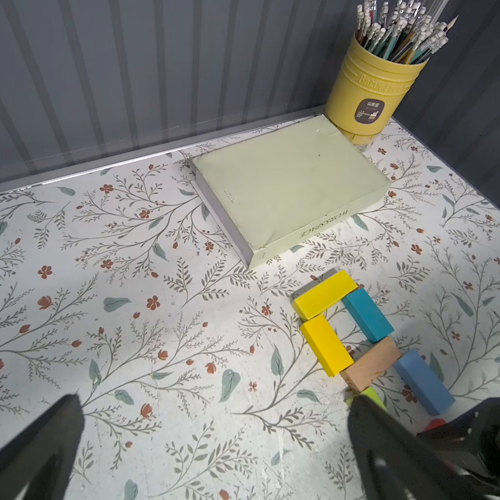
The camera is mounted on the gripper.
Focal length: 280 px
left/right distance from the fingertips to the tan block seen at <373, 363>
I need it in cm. Estimate: 18.3 centimeters to the right.
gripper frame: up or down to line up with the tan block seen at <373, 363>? To aim directly at the tan block seen at <373, 363>, the end effector must shift, in its own frame, down.
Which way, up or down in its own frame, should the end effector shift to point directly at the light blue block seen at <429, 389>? For pointing at the light blue block seen at <429, 389>, the required vertical shift in the gripper's frame is down.
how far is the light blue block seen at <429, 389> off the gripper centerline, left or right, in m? 0.239 meters to the right to line up with the light blue block seen at <429, 389>.
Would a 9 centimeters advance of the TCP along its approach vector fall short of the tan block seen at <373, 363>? yep
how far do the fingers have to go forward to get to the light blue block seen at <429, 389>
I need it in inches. Roughly 5.8 inches.
